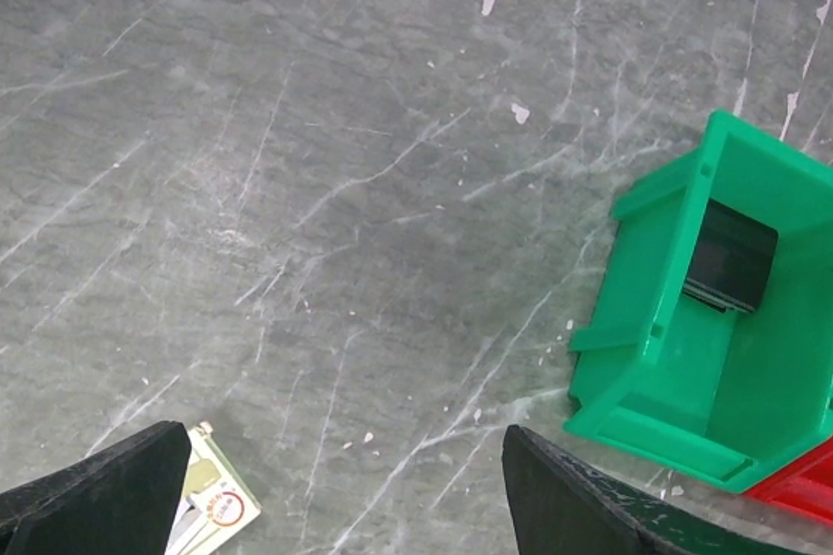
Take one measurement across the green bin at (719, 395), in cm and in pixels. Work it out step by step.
True size ≈ 18.4 cm
Edges: (677, 468), (780, 142)
Size in pixels = sqrt((780 - 677)^2 + (468 - 142)^2) = 342 px
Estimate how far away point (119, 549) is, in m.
0.114
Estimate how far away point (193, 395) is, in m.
0.323
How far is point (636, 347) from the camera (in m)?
0.295
